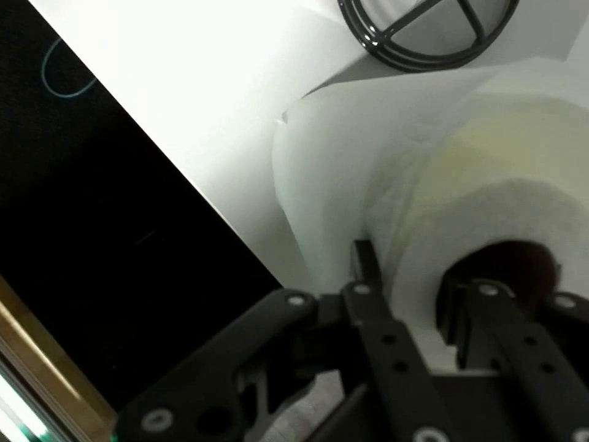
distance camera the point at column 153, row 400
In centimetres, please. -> 8.7 centimetres
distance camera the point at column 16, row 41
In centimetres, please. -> 104.2 centimetres
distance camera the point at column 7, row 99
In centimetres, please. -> 105.9 centimetres
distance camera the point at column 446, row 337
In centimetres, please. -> 14.0 centimetres
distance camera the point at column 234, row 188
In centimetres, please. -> 40.7 centimetres
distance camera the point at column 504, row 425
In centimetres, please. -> 8.0 centimetres
